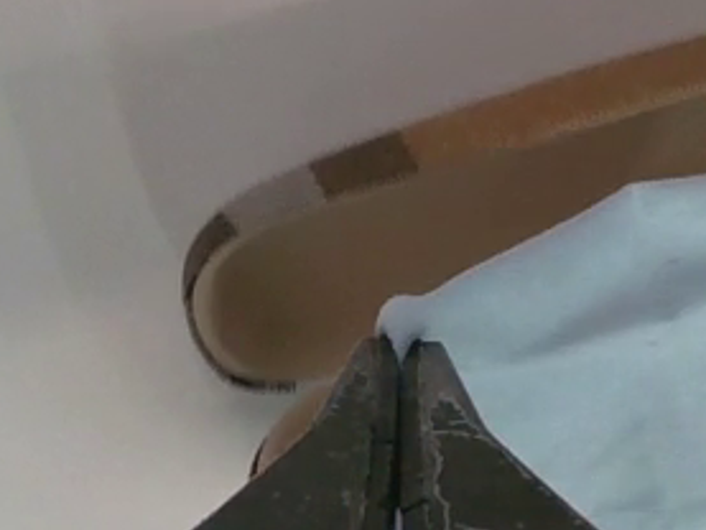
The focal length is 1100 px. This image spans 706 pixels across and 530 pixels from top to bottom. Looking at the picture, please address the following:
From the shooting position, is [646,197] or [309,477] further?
[646,197]

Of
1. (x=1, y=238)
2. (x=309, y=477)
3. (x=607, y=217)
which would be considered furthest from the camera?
(x=1, y=238)

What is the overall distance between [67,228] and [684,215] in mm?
127

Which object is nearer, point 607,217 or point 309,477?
point 309,477

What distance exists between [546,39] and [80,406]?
0.126 meters

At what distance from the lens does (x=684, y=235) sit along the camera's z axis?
6.62 inches

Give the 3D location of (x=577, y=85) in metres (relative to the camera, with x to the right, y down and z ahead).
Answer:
(0.039, -0.031, 0.188)

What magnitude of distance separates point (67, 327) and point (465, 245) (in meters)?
0.084

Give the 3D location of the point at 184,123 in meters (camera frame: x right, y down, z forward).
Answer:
(-0.035, -0.030, 0.233)

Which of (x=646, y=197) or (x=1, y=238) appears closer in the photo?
(x=646, y=197)

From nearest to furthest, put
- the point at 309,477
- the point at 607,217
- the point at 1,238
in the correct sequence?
the point at 309,477
the point at 607,217
the point at 1,238

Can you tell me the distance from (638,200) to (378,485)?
8.9cm

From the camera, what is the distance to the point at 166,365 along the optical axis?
233mm

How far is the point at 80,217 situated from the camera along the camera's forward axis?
232 millimetres

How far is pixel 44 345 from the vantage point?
9.10 inches

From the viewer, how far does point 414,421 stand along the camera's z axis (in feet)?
0.363

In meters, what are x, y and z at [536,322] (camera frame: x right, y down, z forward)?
(0.027, 0.008, 0.159)

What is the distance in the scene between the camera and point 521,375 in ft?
0.523

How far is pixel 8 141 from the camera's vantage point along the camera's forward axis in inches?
9.08

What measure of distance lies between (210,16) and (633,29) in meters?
0.092

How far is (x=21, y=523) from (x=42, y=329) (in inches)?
1.57

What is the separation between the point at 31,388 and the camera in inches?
9.09

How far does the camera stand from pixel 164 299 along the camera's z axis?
0.764 feet
